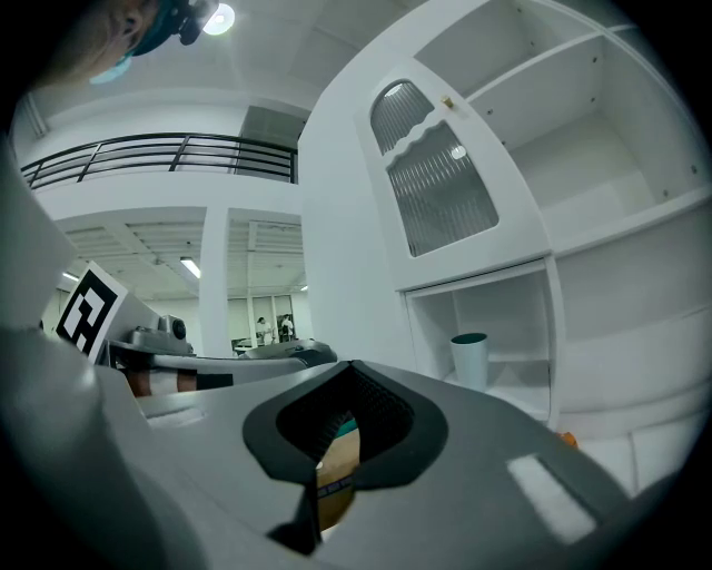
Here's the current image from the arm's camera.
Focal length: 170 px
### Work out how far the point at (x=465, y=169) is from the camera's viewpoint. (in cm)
22.2 cm.

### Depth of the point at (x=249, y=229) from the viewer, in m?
I'd say 1.860 m.

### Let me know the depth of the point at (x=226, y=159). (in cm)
146.2 cm.

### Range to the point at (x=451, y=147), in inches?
I'd estimate 9.1 in.

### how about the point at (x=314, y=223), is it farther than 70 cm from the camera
yes

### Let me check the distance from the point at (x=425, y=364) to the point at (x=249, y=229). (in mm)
I'd say 2295 mm.

